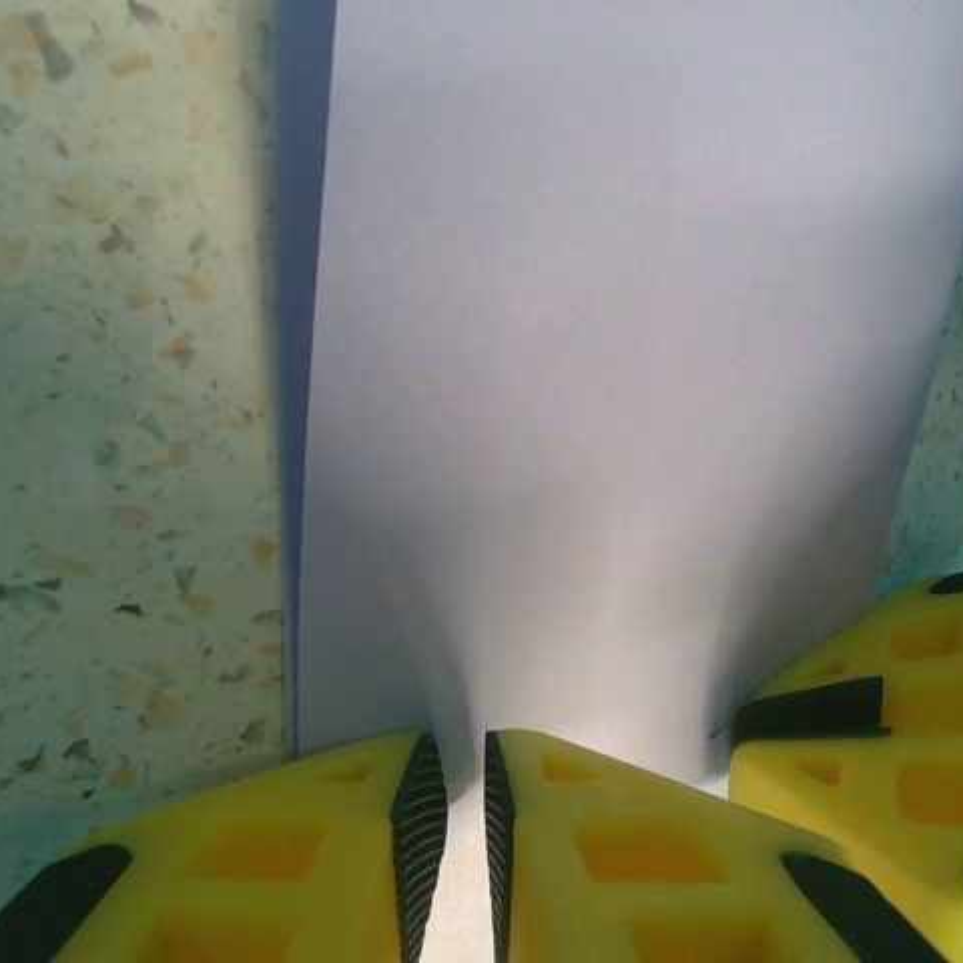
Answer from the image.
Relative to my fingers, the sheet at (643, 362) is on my right.
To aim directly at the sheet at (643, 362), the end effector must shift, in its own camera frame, up.
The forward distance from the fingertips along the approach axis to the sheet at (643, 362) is 1 in.
